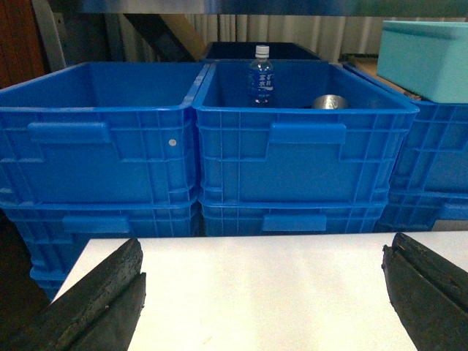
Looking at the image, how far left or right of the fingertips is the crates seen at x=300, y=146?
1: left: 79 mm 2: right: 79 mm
2
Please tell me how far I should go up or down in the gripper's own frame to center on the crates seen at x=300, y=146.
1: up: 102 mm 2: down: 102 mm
2
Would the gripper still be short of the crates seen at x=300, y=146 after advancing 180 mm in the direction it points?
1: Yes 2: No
1
